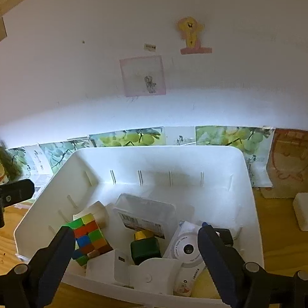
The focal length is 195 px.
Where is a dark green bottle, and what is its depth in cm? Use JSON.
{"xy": [145, 245], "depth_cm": 23.9}
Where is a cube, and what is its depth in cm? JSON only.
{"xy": [86, 240], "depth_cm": 24.1}
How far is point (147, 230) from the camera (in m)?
0.267
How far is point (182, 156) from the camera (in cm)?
32.4
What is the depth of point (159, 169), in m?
0.354
